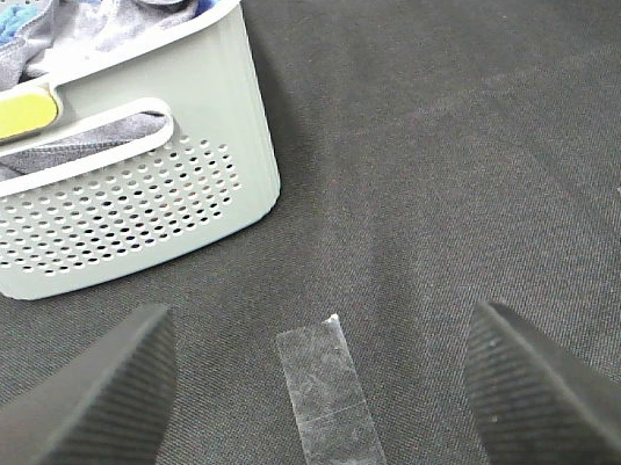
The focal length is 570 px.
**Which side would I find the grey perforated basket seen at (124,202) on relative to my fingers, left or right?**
Left

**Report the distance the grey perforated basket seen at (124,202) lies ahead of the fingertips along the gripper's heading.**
Approx. 25.0 centimeters

